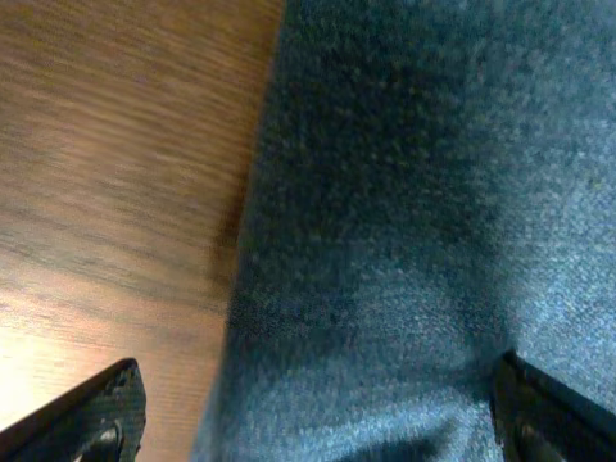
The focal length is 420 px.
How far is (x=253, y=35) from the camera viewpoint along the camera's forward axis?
9.9cm

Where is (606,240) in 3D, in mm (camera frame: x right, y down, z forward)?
(83, 3, 113)

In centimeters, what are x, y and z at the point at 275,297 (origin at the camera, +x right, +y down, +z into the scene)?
(-0.9, 1.7, 11.0)

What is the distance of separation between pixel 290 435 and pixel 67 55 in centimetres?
11.1

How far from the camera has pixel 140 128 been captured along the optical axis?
10.3 centimetres

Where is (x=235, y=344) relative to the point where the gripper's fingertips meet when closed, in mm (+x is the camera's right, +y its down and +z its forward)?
(-22, -3, 20)

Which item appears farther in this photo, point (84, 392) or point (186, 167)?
point (186, 167)

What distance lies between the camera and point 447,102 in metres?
0.10

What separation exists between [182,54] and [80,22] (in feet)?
0.07

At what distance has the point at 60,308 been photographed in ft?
0.37

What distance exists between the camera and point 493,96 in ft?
0.32

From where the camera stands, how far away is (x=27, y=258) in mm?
109

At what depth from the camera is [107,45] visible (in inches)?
3.79

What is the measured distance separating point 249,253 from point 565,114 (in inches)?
3.43

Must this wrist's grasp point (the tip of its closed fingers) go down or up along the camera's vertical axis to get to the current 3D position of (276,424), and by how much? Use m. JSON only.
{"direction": "down", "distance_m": 0.020}

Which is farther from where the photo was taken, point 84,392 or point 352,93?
point 352,93

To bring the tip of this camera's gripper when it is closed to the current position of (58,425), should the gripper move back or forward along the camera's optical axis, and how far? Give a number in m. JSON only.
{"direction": "back", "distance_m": 0.028}

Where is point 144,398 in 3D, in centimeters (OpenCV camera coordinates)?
(-3.8, 3.9, 9.8)

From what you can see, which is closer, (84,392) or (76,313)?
(84,392)

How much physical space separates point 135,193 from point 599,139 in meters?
0.12

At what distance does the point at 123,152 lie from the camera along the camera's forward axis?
0.10 metres

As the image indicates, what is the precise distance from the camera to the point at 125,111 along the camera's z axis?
0.331 feet

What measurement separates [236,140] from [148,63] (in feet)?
0.09

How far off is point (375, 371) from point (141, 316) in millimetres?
67

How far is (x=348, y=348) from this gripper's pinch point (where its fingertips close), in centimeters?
1.9
